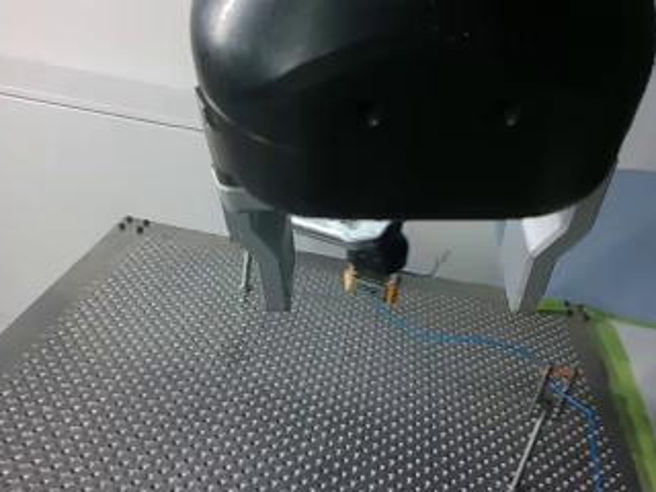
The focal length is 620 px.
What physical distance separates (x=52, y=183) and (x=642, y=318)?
1.390 metres

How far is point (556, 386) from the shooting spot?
84.8 centimetres

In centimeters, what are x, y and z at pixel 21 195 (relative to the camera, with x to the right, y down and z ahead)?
(-78.4, -12.8, 164.5)

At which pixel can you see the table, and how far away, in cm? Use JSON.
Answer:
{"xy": [121, 411], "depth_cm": 69.6}

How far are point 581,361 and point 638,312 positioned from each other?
25.5 cm

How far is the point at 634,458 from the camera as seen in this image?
742 mm

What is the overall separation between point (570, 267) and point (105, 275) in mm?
826

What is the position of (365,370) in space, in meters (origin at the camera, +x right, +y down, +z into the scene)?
(0.050, 0.165, 0.822)

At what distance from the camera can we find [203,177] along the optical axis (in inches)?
60.78

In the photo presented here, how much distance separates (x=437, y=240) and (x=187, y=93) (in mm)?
778

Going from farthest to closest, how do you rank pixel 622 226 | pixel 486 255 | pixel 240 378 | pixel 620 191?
pixel 486 255, pixel 620 191, pixel 622 226, pixel 240 378

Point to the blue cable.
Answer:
[458, 339]

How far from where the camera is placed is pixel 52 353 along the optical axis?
2.511ft

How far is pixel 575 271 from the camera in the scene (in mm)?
1166

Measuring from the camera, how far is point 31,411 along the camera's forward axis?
2.223 feet

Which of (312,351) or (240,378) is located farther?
(312,351)

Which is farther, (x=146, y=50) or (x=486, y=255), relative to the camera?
(x=146, y=50)

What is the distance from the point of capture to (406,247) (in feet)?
2.360

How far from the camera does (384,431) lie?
72.4cm
